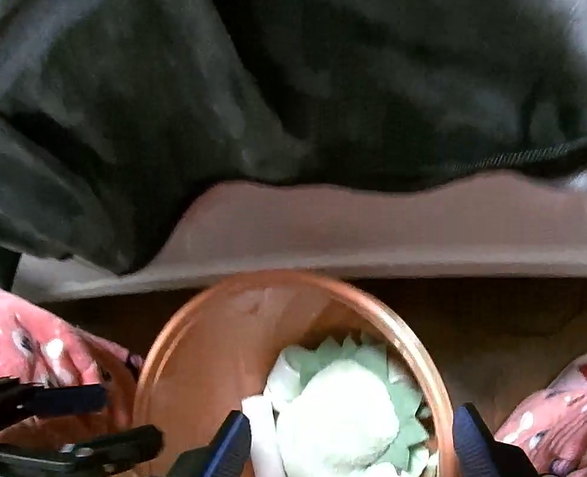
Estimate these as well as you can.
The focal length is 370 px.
Of the surface at (257, 250) and the dark grey blanket @ (349, 59), the camera is closer to the dark grey blanket @ (349, 59).
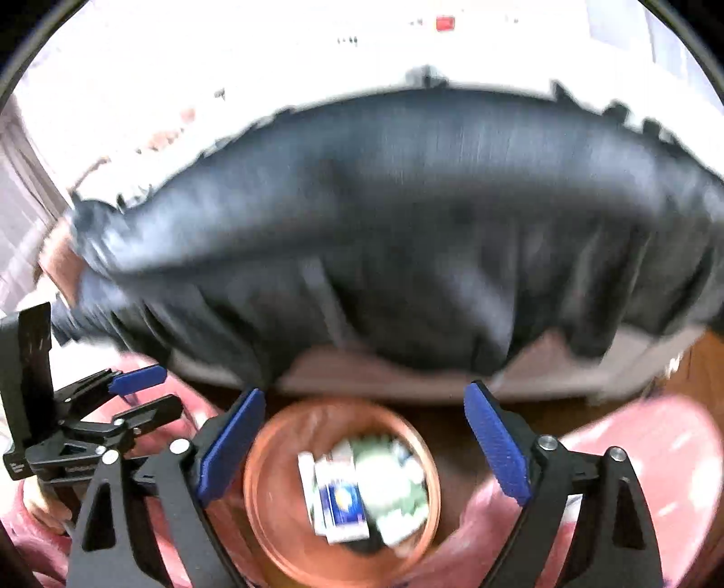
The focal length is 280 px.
Of the surface at (256, 502) and the surface at (333, 168), the camera is closer to the surface at (333, 168).
